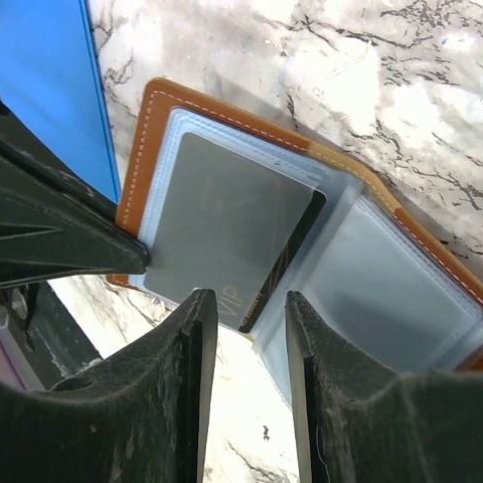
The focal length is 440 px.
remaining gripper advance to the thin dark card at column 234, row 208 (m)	0.031
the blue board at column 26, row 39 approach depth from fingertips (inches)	8.1
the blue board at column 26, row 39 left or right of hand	left
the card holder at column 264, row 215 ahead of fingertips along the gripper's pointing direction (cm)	2.7
